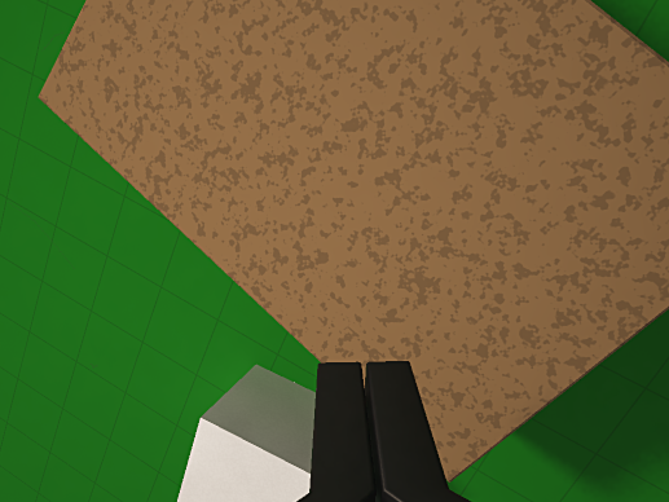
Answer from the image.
Camera-to-surface at [365, 247] range?
1) 15 cm 2) 23 cm 3) 10 cm
1

If you measured straight from the block @ [249, 458] to the box @ [409, 146] with a ruler, what would you get?
1) 25 cm 2) 5 cm 3) 55 cm 4) 11 cm
4

I'd like the distance from the camera to the surface at [548, 497].
1) 96 cm 2) 21 cm 3) 10 cm 4) 44 cm
2

What's the depth to the box @ [409, 146]?
1) 14 cm 2) 25 cm 3) 43 cm 4) 8 cm
1

What's the distance to the block @ [249, 458] from the camera position?
1) 32 cm 2) 53 cm 3) 19 cm
3

camera to the surface at [519, 0] distance pls
1) 22 cm 2) 5 cm 3) 8 cm 4) 13 cm
4

From the camera's point of view, is the surface at [306, 153] or the surface at [10, 76] farther away?
1) the surface at [306, 153] 2) the surface at [10, 76]
2

